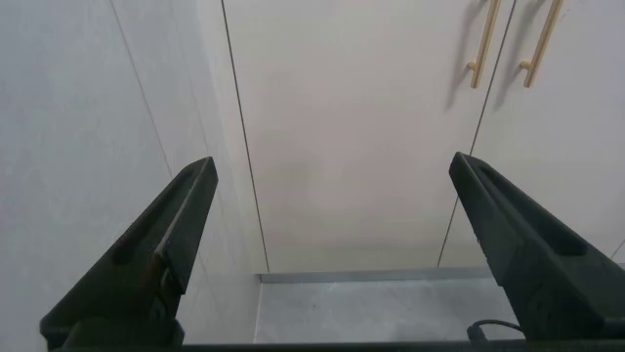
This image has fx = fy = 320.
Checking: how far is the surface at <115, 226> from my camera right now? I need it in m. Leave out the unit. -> 0.243
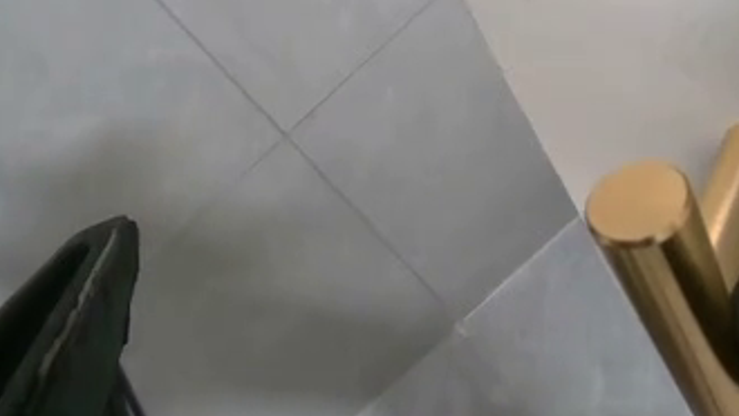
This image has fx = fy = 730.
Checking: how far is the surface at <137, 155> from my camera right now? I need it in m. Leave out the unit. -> 0.624
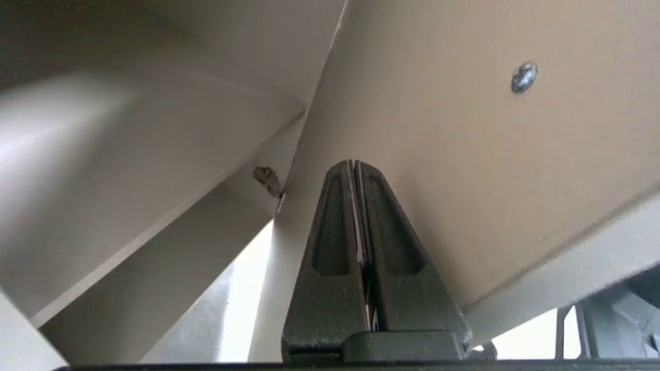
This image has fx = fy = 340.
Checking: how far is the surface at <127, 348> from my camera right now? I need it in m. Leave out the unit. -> 0.449
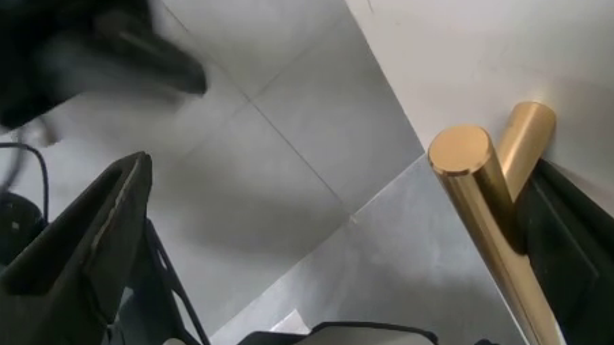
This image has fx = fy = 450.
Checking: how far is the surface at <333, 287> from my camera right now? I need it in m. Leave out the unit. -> 0.883
